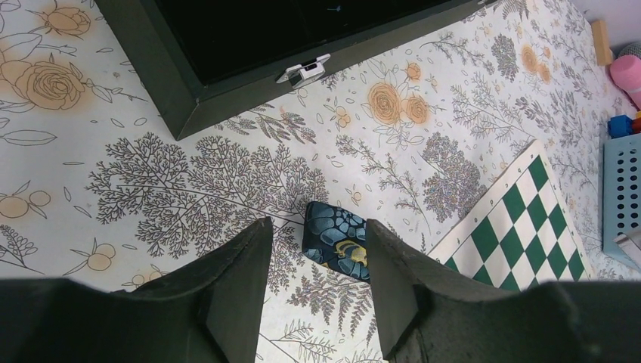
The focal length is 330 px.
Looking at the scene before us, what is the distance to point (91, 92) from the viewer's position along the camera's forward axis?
0.604 ft

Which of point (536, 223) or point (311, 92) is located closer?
point (311, 92)

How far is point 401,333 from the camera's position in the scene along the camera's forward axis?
8.1 cm

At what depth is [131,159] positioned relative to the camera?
0.191m

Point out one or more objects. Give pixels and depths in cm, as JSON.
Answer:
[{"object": "basket", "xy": [622, 190], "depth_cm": 49.7}, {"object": "box", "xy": [227, 44], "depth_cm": 21.6}]

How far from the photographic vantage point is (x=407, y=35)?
26.7cm

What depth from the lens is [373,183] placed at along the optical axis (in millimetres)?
282

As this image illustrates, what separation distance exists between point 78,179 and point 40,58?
68 millimetres

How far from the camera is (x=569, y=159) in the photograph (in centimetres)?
47.6

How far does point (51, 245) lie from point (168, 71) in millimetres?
112

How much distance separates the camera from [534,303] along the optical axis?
36mm

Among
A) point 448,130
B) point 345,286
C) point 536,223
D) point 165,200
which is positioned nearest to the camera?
point 165,200

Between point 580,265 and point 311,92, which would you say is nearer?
point 311,92

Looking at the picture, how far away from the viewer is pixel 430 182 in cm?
31.8

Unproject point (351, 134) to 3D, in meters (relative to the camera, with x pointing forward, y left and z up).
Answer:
(0.274, -0.024, 0.042)

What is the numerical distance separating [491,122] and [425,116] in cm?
11.3

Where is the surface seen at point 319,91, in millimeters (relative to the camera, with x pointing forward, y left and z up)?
(263, 2, 75)

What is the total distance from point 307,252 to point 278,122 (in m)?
0.097
